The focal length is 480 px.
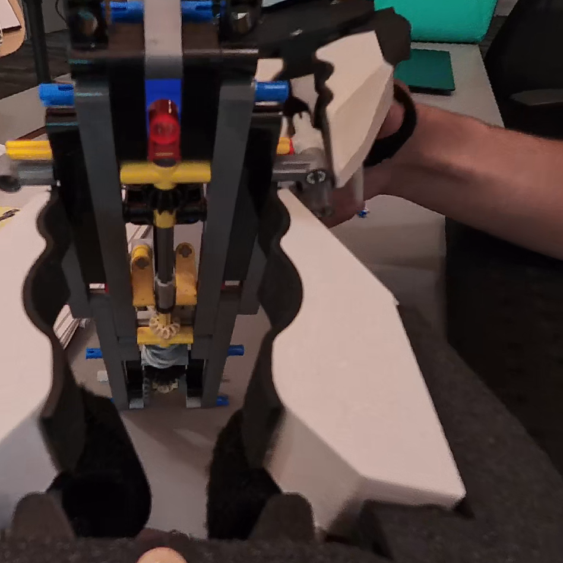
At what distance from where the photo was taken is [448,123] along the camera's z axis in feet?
1.108

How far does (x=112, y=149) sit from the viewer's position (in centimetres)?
10.5

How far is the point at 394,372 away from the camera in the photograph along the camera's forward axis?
86 mm

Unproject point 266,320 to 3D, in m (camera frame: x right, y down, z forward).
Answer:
(-0.015, 0.025, 0.339)

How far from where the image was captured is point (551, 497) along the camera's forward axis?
74 millimetres

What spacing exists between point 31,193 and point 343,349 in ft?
1.485

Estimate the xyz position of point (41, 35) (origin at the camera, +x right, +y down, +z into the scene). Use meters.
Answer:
(-0.426, -0.444, 0.747)

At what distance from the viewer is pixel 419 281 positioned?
0.402m

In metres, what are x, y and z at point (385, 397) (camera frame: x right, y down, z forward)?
(0.014, 0.017, 0.082)

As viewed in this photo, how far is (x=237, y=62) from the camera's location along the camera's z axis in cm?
9.7

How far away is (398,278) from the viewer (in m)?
0.400

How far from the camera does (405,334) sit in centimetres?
9.5

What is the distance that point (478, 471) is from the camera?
0.074m
